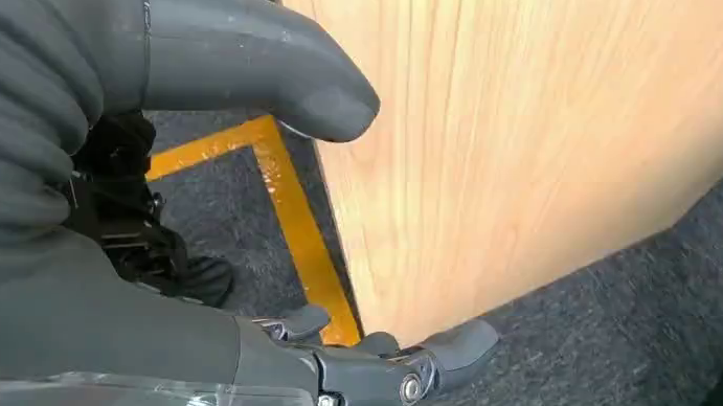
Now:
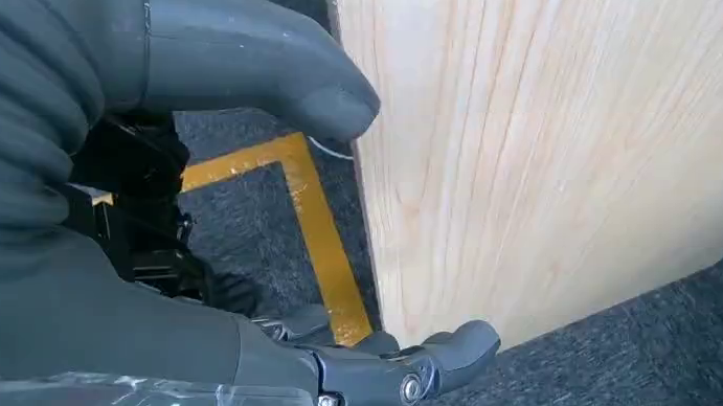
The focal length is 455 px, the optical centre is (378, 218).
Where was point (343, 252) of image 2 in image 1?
[317, 228]
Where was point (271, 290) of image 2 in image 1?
[247, 271]
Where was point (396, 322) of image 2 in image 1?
[365, 285]
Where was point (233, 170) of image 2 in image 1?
[204, 154]
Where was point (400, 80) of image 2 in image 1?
[340, 29]
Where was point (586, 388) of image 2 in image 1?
[555, 347]
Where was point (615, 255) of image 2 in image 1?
[574, 215]
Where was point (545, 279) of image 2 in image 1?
[508, 240]
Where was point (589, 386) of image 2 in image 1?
[558, 345]
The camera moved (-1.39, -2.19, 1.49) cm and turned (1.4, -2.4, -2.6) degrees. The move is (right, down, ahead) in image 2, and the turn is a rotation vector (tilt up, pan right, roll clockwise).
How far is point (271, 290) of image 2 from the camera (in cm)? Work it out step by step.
In image 1: (247, 271)
Lens distortion: small
Corrected for the turn = (247, 271) rotated by (-1.4, 2.4, 2.6) degrees = (265, 276)
Parallax in y = 276 − 290 = -14 px
Pixels from centre = 276 − 218 = 58 px
Depth = (focal length × move down − pixels from centre × move ahead) ÷ parallax = (455 × (-2.19) − 58 × 1.49) ÷ (-14) = (-996.45 − 86.42) ÷ (-14) = -1082.87 ÷ (-14) = 77.3 cm
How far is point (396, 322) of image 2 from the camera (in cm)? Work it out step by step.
In image 1: (365, 285)
Lens distortion: small
Corrected for the turn = (365, 285) rotated by (-1.4, 2.4, 2.6) degrees = (381, 296)
Parallax in y = 296 − 322 = -26 px
Pixels from centre = 296 − 218 = 78 px
Depth = (focal length × move down − pixels from centre × move ahead) ÷ parallax = (455 × (-2.19) − 78 × 1.49) ÷ (-26) = (-996.45 − 116.22) ÷ (-26) = -1112.67 ÷ (-26) = 42.8 cm
